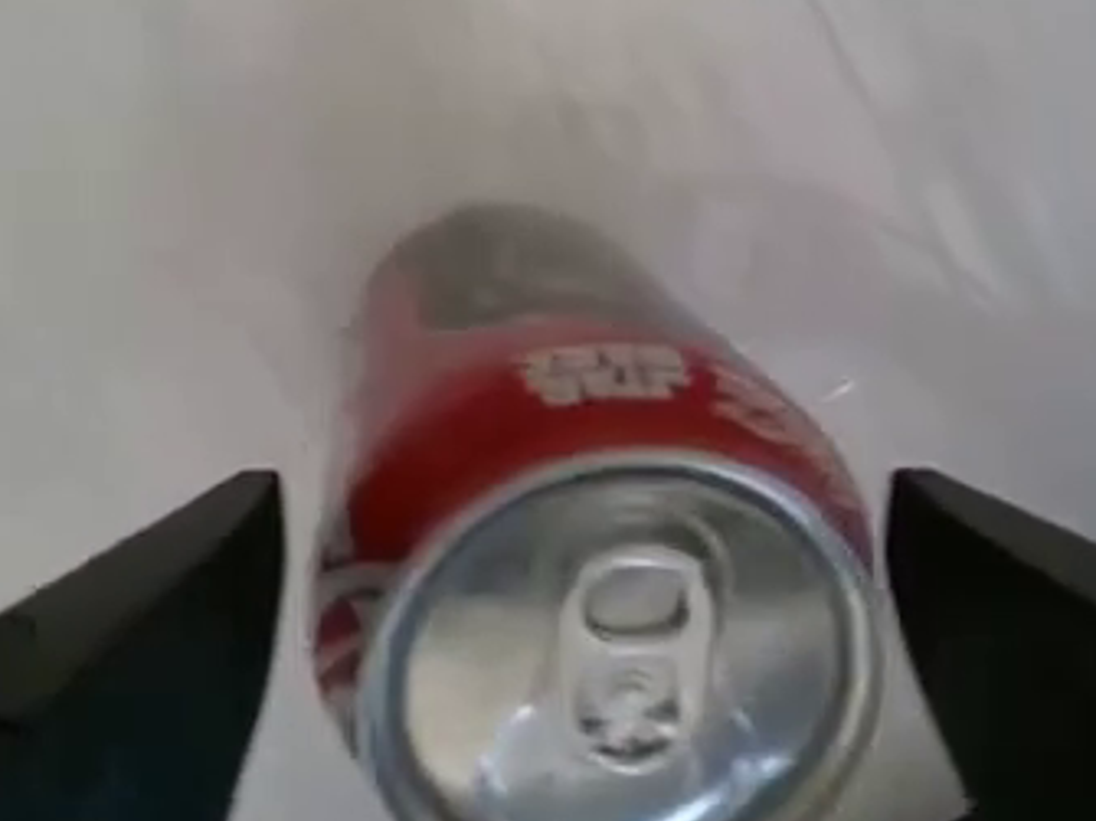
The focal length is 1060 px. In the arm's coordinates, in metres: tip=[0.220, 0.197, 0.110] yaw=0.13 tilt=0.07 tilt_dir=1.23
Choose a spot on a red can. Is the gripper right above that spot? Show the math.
Red can: pixel (587, 583)
Spot straight below the gripper: (604, 519)
Offset right in the image ≈ -0.003 m
Offset up in the image ≈ -0.001 m
Image right, in the arm's axes = (cos(yaw), sin(yaw)) = (cos(0.13), sin(0.13)) = (0.992, 0.130)
Image up, in the arm's axes = (-sin(yaw), cos(yaw)) = (-0.130, 0.992)
Move = offset right × image right + offset up × image up = -0.003 × (0.992, 0.130) + (-0.001) × (-0.130, 0.992) = (-0.003, -0.001) m
Target = tip + move = (0.220, 0.197) + (-0.003, -0.001) = (0.217, 0.196) m
Length of the move = √((-0.003)² + (-0.001)²) = 0.003 m
Lined up (within 0.02 m)? 0.003 < 0.02, so yes
